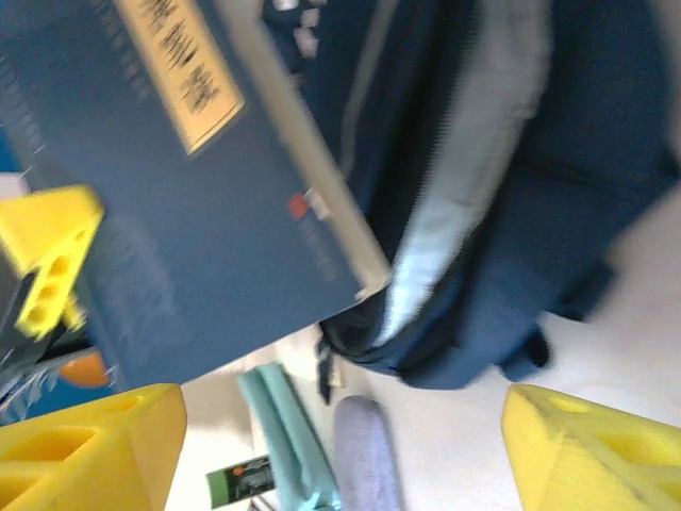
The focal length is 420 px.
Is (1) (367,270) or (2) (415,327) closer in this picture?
(1) (367,270)

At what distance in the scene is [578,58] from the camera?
0.529ft

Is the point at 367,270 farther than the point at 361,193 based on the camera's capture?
No

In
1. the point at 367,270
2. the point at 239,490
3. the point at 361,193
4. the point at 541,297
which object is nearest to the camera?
the point at 367,270

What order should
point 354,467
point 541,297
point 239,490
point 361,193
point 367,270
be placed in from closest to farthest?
point 367,270
point 541,297
point 361,193
point 354,467
point 239,490

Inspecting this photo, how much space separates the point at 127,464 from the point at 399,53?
0.199 meters

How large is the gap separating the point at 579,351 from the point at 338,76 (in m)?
0.220

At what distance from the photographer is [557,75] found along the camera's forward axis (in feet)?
0.538

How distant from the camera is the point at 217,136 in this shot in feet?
0.503

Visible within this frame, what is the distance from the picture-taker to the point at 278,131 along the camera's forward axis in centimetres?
14.2

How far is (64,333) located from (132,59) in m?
0.127

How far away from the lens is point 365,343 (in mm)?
255

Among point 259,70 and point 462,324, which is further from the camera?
point 462,324

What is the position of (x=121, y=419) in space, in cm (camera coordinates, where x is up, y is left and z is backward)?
(-2.9, 3.8, -7.3)

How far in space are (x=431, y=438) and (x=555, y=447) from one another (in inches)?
10.55

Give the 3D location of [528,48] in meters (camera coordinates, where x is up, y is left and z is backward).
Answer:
(0.080, -0.074, -0.161)

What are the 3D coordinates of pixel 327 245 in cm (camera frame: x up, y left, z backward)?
(0.3, 0.4, -13.9)

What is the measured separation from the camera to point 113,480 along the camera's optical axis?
6.7cm

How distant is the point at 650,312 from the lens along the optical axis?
18.4 centimetres

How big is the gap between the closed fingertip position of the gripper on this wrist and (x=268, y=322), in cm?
6.4

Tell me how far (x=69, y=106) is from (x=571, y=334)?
0.264 metres

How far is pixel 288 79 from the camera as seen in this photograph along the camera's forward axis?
0.481 feet

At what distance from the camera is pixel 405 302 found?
221 millimetres

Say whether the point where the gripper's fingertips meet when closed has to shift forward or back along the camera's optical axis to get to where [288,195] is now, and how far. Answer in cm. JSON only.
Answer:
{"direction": "forward", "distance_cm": 4.8}

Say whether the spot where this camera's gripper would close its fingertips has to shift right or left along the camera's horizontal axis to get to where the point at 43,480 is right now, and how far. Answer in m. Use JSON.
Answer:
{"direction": "left", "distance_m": 0.042}

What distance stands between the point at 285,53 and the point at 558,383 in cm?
32.9

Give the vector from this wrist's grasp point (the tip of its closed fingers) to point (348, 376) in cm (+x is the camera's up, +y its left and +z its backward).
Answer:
(-8.9, -0.9, -33.0)
